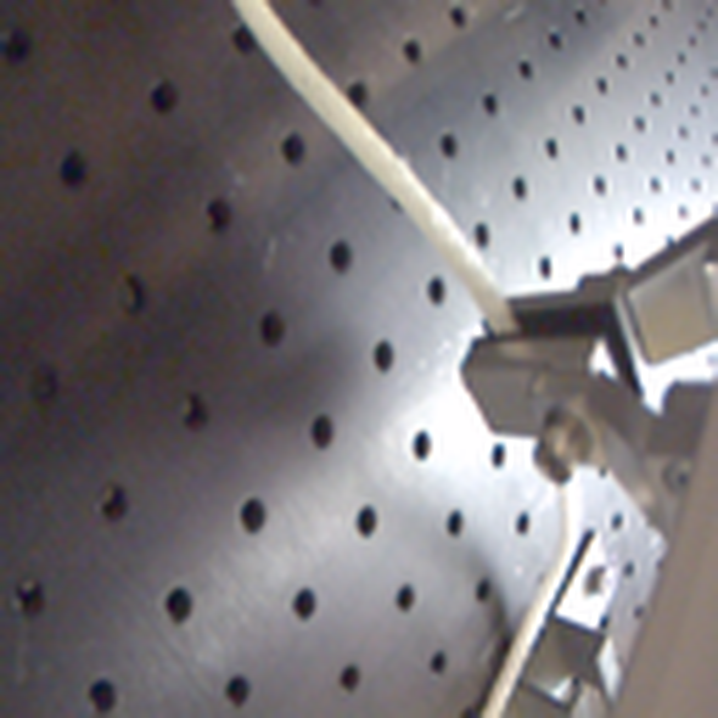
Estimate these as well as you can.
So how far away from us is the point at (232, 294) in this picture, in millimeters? 137 mm.
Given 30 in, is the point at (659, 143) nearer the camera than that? Yes.
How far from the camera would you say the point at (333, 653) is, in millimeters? 157 mm.
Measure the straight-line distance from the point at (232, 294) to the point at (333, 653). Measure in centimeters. 7.9 cm.
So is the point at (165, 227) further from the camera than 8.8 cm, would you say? Yes.
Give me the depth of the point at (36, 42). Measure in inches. 4.2 in.
